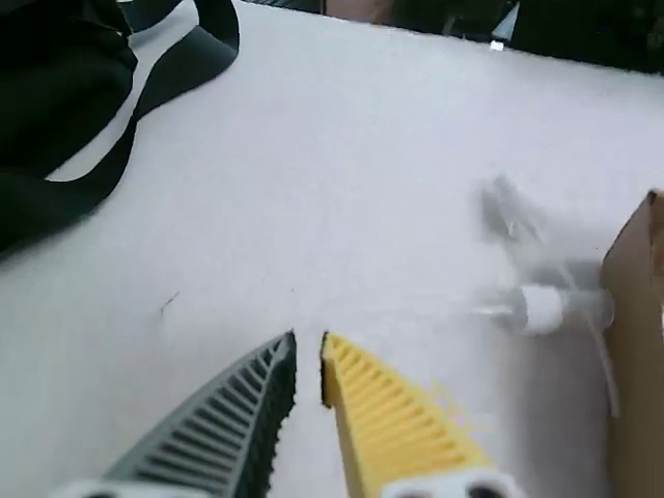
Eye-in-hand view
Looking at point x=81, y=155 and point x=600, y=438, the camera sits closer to point x=600, y=438.
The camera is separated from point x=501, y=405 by 17 cm.
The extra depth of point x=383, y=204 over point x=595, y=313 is 5 cm.
